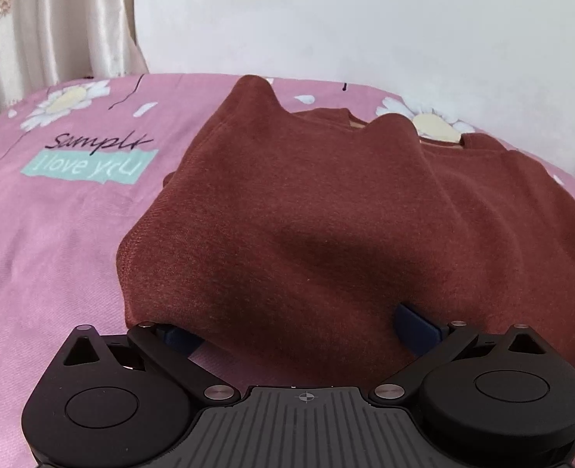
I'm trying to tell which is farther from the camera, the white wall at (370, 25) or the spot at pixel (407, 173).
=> white wall at (370, 25)
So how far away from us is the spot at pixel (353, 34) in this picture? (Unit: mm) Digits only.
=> 324
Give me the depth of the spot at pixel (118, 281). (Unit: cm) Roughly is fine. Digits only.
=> 17
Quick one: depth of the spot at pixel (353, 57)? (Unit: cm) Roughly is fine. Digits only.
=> 35
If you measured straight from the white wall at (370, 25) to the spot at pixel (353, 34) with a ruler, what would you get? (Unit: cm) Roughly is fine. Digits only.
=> 3
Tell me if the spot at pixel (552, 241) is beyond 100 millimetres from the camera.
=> yep
